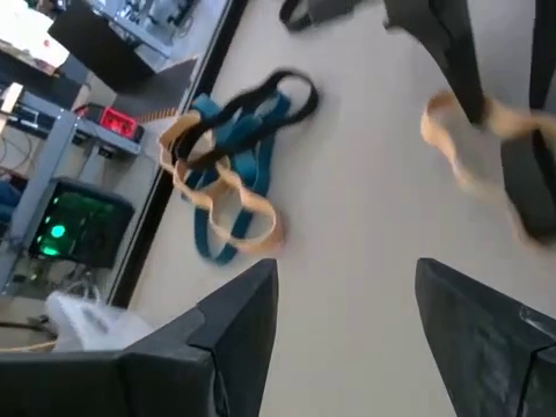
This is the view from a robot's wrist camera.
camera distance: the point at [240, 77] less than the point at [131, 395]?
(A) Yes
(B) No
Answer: (B) No
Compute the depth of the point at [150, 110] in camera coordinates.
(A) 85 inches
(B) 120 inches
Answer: (B) 120 inches
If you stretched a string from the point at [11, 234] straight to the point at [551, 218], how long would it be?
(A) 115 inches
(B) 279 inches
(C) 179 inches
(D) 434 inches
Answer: (A) 115 inches
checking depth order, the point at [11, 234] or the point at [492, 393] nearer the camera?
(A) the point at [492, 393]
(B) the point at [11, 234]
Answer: (A) the point at [492, 393]
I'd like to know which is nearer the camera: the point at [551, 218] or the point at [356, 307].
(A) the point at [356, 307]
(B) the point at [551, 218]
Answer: (B) the point at [551, 218]
